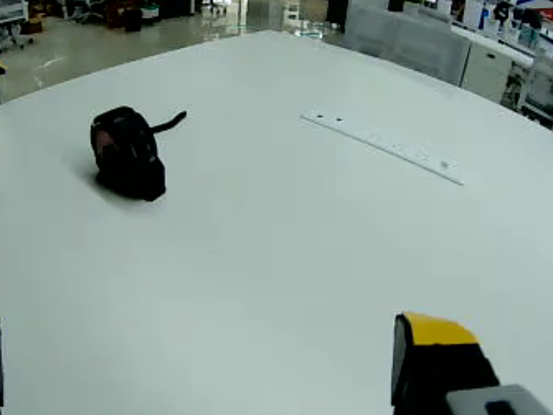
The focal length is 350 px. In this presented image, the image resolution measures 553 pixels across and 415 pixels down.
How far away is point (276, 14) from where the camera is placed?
4.74 meters

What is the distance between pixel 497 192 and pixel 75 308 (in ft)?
1.90

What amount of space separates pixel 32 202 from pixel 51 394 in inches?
9.05

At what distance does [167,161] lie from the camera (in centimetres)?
42.4

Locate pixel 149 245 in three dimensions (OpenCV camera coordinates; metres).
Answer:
(-0.117, 0.038, 0.312)

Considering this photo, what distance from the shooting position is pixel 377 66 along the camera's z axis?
929 millimetres

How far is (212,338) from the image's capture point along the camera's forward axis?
0.25 metres

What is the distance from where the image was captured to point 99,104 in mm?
524

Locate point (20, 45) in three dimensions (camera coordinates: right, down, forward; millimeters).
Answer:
(-3008, -1896, 3012)

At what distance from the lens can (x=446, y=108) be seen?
74.7 centimetres

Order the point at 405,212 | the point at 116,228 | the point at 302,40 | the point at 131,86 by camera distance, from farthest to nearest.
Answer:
the point at 302,40 → the point at 131,86 → the point at 405,212 → the point at 116,228

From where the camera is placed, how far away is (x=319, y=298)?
300 millimetres

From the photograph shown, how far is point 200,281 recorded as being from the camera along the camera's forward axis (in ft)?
0.96

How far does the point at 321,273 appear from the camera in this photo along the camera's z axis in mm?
322

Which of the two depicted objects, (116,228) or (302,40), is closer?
(116,228)

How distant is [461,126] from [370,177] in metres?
0.37

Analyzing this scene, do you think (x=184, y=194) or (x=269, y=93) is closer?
(x=184, y=194)

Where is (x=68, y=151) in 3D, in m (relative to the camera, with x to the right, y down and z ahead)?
(-0.279, -0.071, 0.407)

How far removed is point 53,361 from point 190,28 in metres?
4.64

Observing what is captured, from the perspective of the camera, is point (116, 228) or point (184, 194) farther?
point (184, 194)

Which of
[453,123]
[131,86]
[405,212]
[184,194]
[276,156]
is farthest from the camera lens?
[453,123]

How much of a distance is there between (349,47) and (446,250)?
3.109ft
